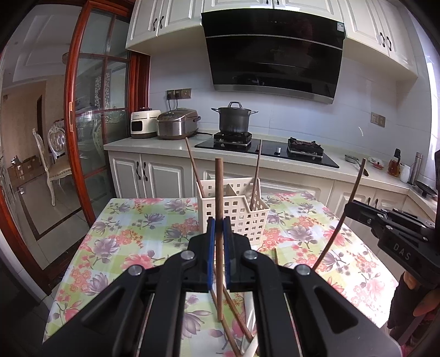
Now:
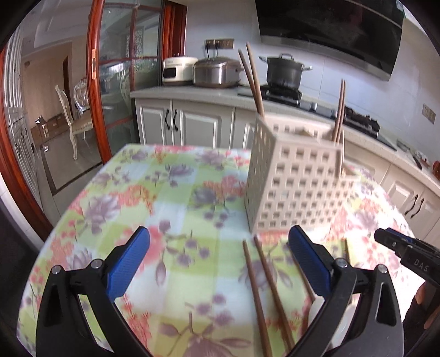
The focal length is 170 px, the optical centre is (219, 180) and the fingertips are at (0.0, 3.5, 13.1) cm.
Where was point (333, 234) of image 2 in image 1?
[264, 247]
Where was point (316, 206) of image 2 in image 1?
[241, 231]
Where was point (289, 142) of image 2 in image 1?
[209, 200]
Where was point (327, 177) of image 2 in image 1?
[241, 213]
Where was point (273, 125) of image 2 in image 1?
[208, 186]
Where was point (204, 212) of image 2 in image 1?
[174, 243]
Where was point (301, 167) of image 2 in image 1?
[221, 211]
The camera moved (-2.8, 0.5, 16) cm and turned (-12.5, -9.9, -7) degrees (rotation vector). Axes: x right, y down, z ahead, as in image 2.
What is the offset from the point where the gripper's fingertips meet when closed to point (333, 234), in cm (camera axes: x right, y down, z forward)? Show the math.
Match in image 1: (264, 247)
Lens distortion: too large to triangulate
Estimated depth ≈ 22.8 cm
Right of the camera ≈ 19.2 cm
Down from the camera ≈ 9.1 cm
Offset = (right, down, depth) - fingertips = (19.2, 9.1, 22.8) - (0.0, 3.5, 13.1) = (19.2, 5.6, 9.7) cm
Between the fingers? no
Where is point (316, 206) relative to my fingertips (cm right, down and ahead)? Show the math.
Match in image 1: (241, 231)
Lens distortion: too large to triangulate
Estimated depth ≈ 20.1 cm
Right of the camera ≈ 13.1 cm
Down from the camera ≈ 3.4 cm
Offset = (right, down, depth) - fingertips = (13.1, 3.4, 20.1) - (0.0, 3.5, 13.1) = (13.1, -0.1, 7.0) cm
Between the fingers? no
